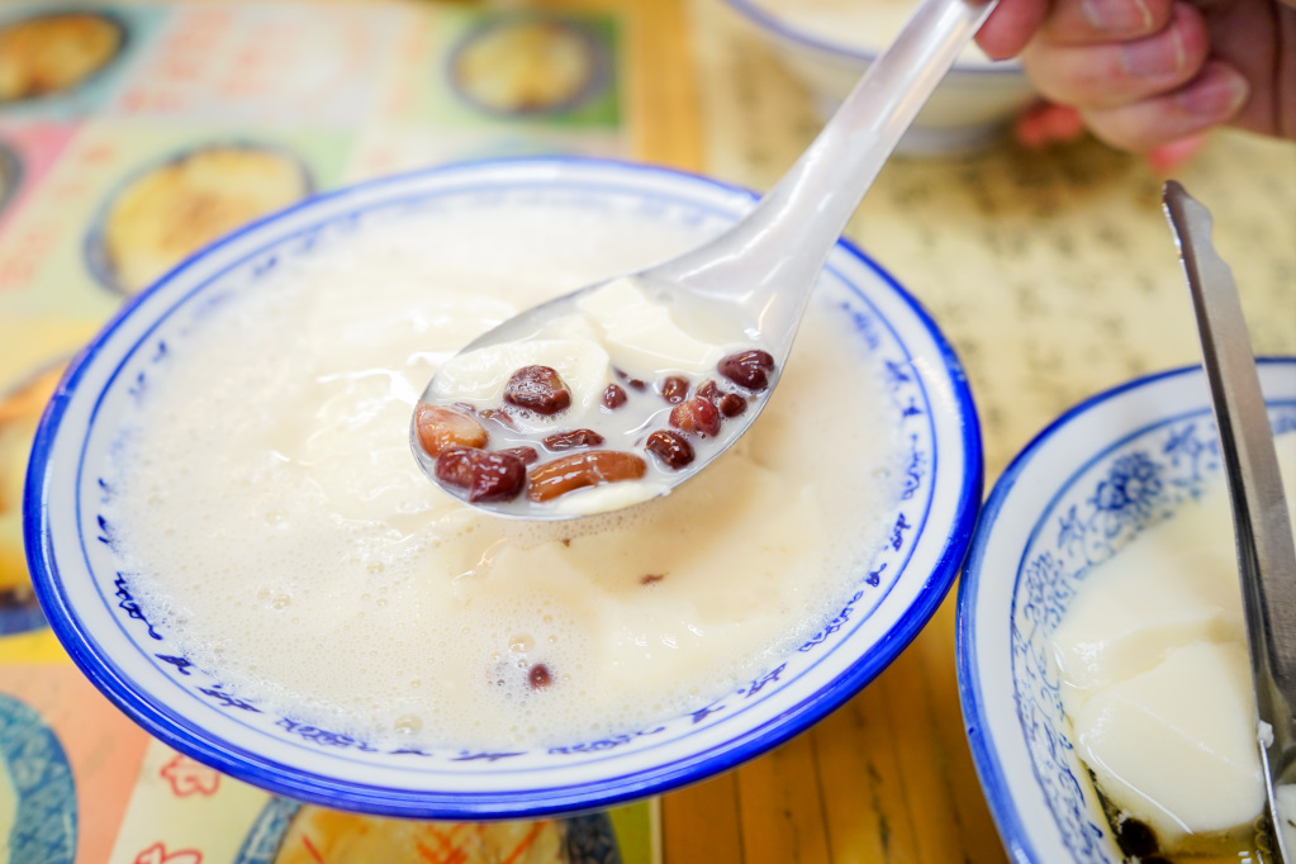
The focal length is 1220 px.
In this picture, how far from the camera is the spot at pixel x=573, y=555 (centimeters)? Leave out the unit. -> 21.7
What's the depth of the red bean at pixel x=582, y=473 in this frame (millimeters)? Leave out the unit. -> 211
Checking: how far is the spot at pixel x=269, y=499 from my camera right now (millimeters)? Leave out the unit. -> 226
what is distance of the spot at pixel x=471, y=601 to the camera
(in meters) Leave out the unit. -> 0.211
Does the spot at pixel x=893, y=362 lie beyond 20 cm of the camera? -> Yes.
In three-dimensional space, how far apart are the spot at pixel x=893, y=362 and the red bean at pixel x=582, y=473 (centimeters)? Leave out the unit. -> 7.0
